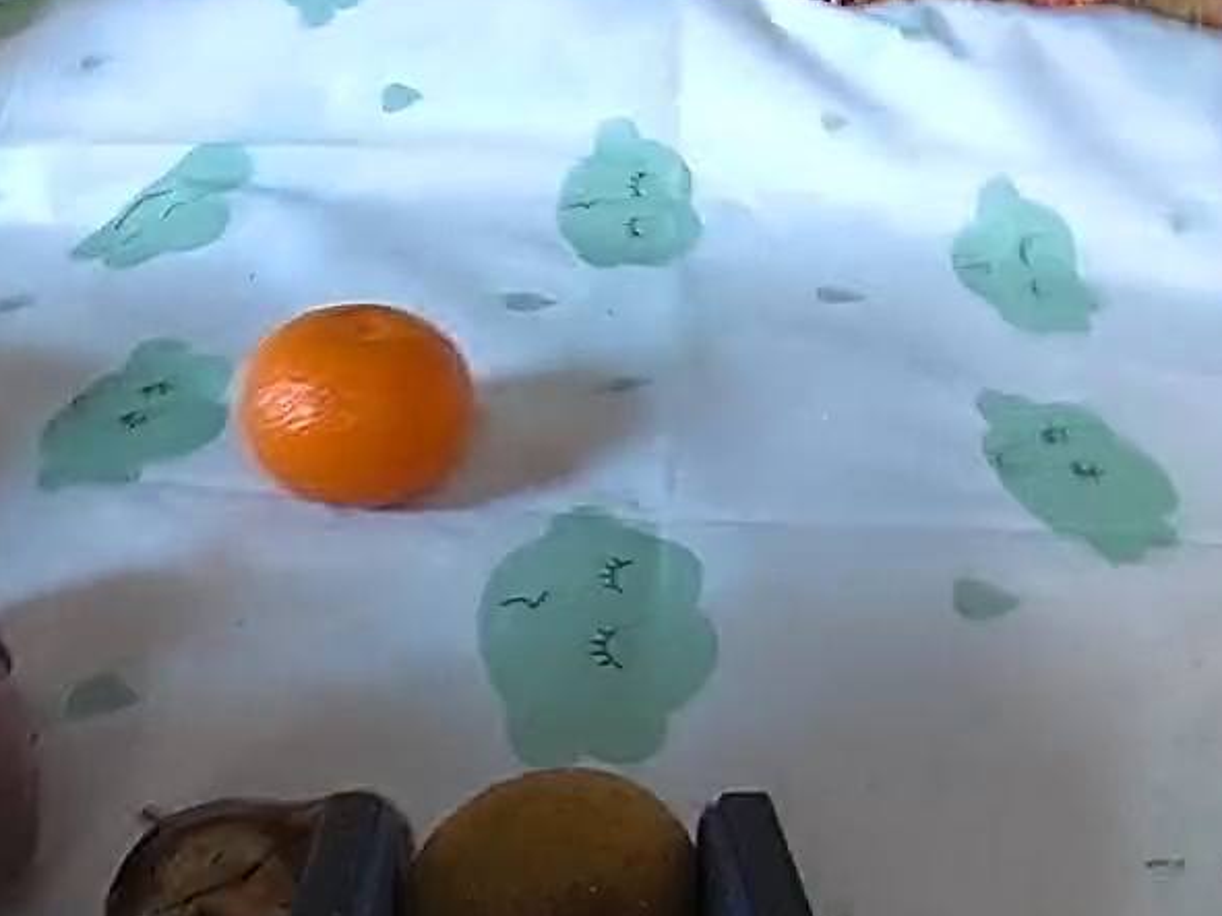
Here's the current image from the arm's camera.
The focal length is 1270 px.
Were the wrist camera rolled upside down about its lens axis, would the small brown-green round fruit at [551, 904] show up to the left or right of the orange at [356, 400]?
left
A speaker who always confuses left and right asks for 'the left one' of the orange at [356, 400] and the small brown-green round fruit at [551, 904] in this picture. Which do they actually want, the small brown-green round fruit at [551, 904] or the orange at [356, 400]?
the small brown-green round fruit
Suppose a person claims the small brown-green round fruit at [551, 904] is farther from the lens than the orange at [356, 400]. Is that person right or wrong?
wrong
